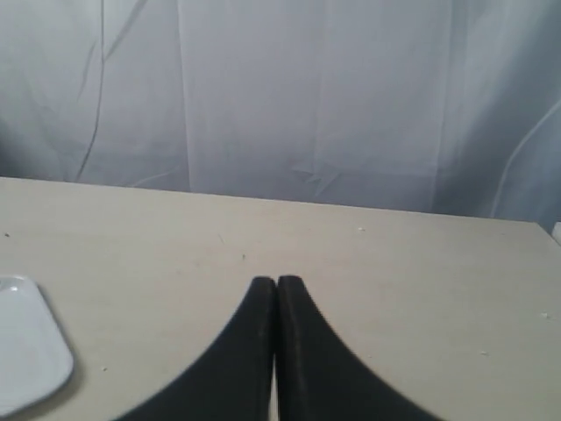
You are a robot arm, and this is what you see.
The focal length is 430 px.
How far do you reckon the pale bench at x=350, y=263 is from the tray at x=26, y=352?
36.4 centimeters

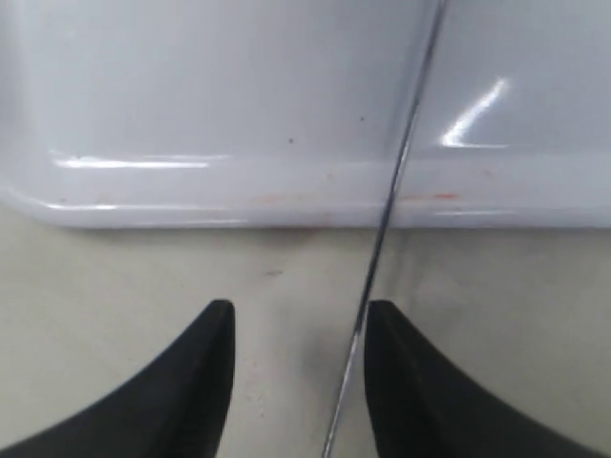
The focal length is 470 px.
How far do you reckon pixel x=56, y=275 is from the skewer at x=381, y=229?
10.4 centimeters

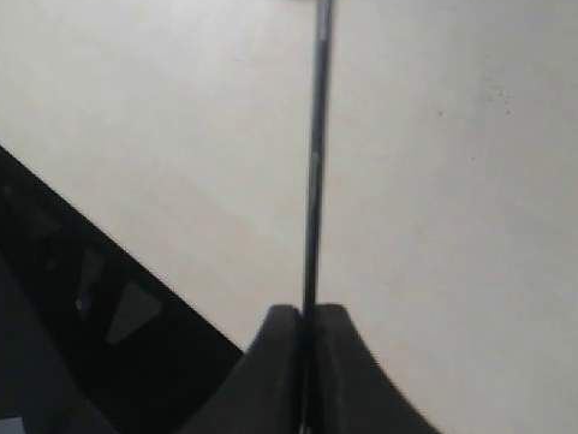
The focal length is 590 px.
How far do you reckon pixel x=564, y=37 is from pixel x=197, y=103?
13.4 centimeters

